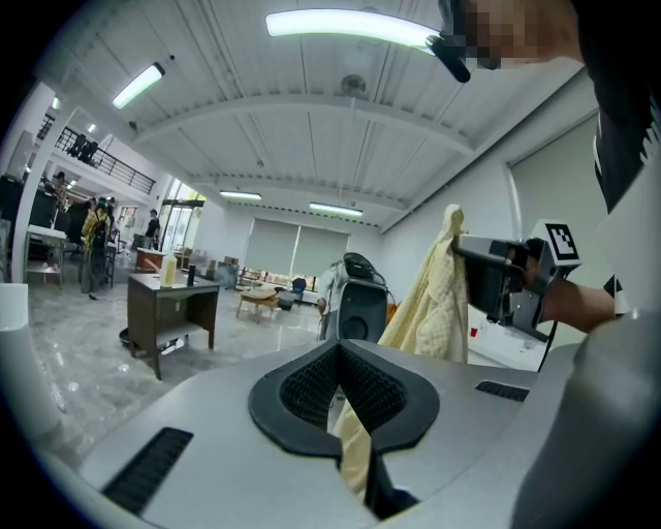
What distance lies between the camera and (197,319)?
138.2 centimetres

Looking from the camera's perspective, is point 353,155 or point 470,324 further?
point 353,155

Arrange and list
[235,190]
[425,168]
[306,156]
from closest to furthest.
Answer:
[425,168], [306,156], [235,190]

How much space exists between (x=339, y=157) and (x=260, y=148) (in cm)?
133.0

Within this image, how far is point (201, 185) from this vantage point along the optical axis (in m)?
3.317

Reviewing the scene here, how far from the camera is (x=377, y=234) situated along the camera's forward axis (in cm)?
460.1

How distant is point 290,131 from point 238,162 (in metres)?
1.529

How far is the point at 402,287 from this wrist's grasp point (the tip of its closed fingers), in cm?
333.2

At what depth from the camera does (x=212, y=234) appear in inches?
161.57

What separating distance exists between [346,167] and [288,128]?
1.128 meters

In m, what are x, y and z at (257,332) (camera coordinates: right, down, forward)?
(-1.227, 1.066, 2.175)

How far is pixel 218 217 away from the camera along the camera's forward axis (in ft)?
13.567

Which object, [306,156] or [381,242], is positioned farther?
[381,242]

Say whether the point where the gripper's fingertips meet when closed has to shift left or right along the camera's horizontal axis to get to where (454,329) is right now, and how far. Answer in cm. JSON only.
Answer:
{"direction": "right", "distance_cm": 12.7}

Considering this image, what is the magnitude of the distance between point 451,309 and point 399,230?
3.971 m

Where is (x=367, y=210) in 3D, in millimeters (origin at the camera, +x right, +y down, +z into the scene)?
(783, -1376, 3871)

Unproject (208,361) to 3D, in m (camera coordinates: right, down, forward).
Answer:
(-1.290, 0.980, 1.160)

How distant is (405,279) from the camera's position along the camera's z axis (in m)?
3.056

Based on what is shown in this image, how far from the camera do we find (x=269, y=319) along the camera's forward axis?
2.817 meters

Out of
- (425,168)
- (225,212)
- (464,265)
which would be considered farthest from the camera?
(225,212)

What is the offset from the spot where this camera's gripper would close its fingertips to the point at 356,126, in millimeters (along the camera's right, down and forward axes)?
(243, -1771, 1473)

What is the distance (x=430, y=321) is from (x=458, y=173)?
254.8 centimetres

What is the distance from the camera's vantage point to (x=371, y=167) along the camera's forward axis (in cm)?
232.9

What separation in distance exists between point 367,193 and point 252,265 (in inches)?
141.69

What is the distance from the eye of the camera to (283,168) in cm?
267.8

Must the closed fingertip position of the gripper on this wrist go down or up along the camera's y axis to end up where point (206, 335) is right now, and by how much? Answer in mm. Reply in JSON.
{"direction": "down", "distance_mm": 878}

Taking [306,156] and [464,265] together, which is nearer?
[464,265]
